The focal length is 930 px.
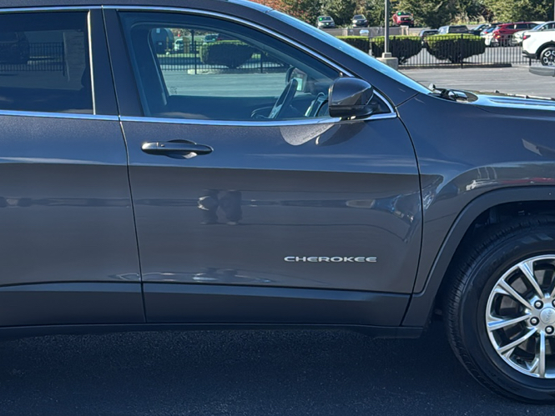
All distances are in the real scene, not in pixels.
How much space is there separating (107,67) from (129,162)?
0.43 meters

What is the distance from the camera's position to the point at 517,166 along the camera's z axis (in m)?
3.82

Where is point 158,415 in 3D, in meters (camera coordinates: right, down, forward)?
(-0.49, 0.86, 3.89)

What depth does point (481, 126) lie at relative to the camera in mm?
3836

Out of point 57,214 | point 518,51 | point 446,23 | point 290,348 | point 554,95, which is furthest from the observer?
point 446,23

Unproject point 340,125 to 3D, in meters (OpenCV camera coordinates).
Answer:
(0.25, -0.33, 3.74)

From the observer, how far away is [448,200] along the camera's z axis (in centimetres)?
379

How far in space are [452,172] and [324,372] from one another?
1.21 m

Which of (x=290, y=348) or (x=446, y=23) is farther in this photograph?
(x=446, y=23)

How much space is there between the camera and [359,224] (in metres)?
3.75

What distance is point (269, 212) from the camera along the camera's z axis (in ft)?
12.1

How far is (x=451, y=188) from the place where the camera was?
12.4 ft

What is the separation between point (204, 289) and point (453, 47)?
34029mm

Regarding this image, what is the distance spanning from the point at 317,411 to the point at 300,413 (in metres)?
0.07

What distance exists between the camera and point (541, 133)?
3.87m

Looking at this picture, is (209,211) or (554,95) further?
(554,95)

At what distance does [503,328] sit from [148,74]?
1.80 m

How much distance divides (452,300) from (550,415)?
24.2 inches

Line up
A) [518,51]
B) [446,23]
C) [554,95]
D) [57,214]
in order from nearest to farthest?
1. [57,214]
2. [554,95]
3. [518,51]
4. [446,23]

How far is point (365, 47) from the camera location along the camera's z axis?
35.4 m

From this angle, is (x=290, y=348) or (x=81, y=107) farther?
(x=290, y=348)

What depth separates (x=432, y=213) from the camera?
379 cm

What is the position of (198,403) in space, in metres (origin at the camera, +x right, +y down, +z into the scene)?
(-0.34, 0.84, 4.03)
